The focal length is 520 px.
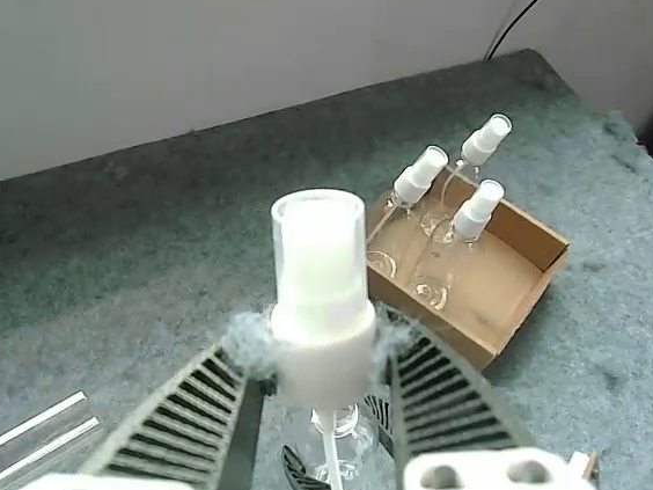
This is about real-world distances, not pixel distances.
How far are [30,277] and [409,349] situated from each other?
1.379 ft

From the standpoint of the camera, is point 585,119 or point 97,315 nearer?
point 97,315

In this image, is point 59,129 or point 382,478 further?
point 59,129

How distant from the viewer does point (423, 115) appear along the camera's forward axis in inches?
24.77

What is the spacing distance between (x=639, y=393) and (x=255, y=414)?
1.489 ft

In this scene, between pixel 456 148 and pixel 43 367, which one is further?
pixel 456 148

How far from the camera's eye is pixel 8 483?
0.35 meters

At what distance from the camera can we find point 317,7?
0.51 metres

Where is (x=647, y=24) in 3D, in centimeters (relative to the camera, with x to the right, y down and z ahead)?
(50.3, -34.4, 83.0)

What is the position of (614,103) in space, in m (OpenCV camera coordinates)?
(0.534, -0.262, 0.986)

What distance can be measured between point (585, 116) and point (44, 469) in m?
0.69

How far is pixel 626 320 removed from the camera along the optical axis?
49.3 cm

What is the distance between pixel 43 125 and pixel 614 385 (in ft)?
1.78

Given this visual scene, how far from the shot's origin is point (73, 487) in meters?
0.07

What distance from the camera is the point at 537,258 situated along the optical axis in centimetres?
51.3

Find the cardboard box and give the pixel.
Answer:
(490,342)

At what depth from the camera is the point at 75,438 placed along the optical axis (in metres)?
0.37

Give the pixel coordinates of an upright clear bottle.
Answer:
[344,428]

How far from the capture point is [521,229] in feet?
1.67
